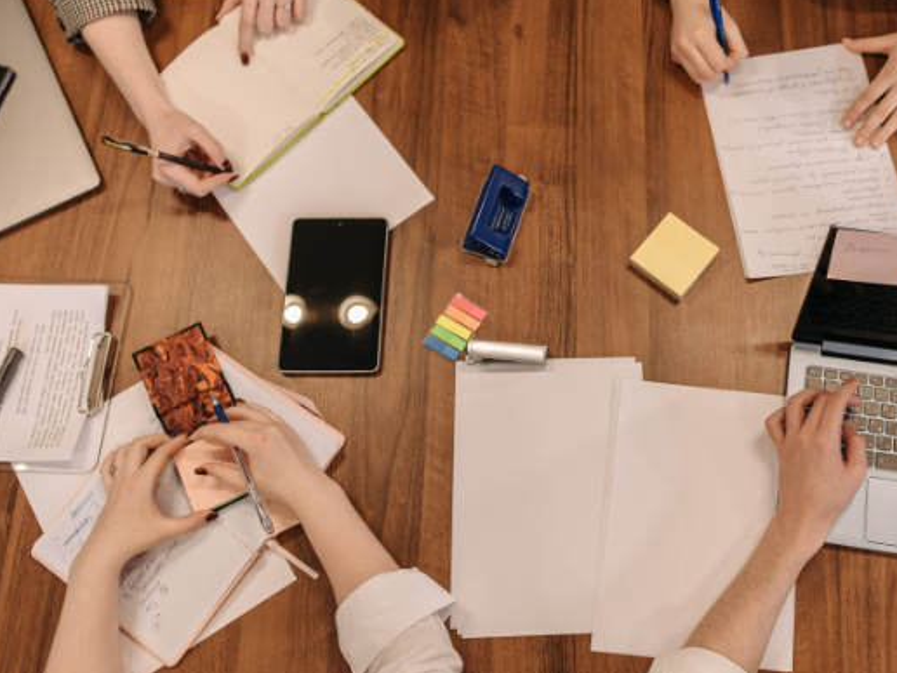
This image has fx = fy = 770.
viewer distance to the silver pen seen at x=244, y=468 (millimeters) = 798
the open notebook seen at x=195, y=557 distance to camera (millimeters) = 793
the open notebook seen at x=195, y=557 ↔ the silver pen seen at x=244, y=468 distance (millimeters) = 102
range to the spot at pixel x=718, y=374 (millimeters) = 839
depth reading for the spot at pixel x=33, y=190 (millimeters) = 903
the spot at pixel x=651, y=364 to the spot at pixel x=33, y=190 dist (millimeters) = 744
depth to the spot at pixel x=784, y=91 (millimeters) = 927
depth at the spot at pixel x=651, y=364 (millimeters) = 844
